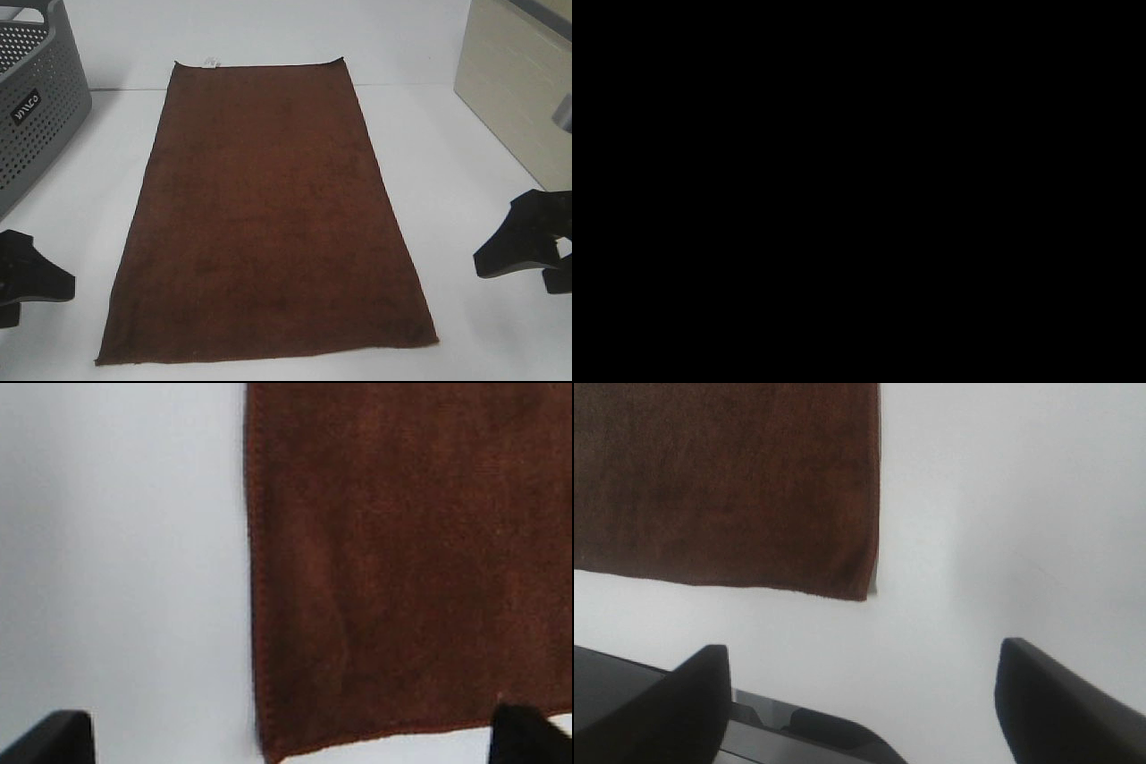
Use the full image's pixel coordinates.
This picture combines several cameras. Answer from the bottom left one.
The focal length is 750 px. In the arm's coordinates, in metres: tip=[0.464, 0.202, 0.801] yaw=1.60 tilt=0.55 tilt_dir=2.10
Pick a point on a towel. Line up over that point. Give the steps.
Towel: at (506, 491)
Where the gripper would land: (141, 661)
Error right in the image ≈ 0.125 m
Error up in the image ≈ 0.042 m
Image right, in the arm's axes = (cos(yaw), sin(yaw)) = (cos(1.60), sin(1.60)) = (-0.029, 1.000)
Image up, in the arm's axes = (-sin(yaw), cos(yaw)) = (-1.000, -0.029)
Move = error right · image right + error up · image up = 0.125 · (-0.029, 1.000) + 0.042 · (-1.000, -0.029) = (-0.046, 0.124) m
New position = tip + move = (0.464, 0.202) + (-0.046, 0.124) = (0.418, 0.326) m
Length of the move = √((-0.046)² + 0.124²) = 0.132 m
Lined up before moving (within 0.02 m)? 0.132 ≥ 0.02, so no
